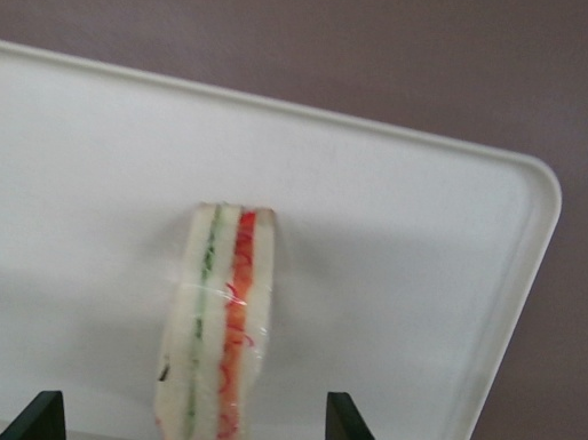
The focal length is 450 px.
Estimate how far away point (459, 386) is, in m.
0.314
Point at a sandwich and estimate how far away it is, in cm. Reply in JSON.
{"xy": [219, 332], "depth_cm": 22.2}
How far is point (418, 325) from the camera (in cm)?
30.0
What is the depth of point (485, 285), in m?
0.293
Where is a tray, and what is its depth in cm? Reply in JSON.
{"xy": [36, 205], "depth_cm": 27.3}
